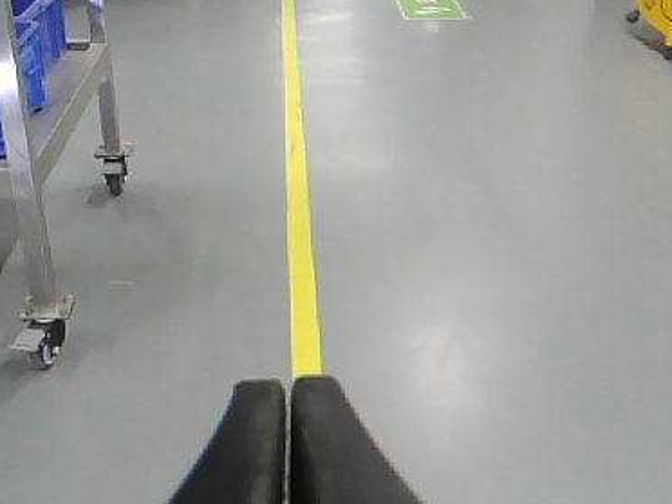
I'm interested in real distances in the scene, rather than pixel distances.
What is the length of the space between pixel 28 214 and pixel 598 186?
4.887ft

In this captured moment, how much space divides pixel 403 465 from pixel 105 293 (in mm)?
785

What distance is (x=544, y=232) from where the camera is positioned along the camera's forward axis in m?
2.17

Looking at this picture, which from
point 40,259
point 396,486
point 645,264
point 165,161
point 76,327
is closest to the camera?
point 396,486

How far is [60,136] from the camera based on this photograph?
173.3cm

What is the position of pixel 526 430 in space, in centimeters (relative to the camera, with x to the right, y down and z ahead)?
(31.8, 30.0, 154.6)

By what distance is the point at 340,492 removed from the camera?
0.09 metres

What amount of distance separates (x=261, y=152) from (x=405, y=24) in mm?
1435

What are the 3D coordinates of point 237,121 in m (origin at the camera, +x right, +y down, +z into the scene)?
(-0.309, -0.410, 2.783)

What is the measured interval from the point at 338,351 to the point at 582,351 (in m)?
0.46

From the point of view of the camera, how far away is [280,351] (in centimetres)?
172.7

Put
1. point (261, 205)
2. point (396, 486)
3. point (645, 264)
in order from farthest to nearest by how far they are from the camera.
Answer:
point (261, 205), point (645, 264), point (396, 486)

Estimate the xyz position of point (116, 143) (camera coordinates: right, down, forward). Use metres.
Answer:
(-0.572, -0.283, 2.296)

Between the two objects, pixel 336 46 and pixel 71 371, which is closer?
pixel 71 371

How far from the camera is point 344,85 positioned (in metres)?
3.07

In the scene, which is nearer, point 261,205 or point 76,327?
point 76,327

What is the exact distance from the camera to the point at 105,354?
170.9 cm

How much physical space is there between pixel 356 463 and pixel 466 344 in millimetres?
1693

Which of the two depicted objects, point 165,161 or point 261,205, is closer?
point 261,205

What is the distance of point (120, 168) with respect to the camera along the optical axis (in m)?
2.30

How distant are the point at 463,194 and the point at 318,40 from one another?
143.3cm

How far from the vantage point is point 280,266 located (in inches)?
79.16

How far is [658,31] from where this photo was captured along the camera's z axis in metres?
3.56
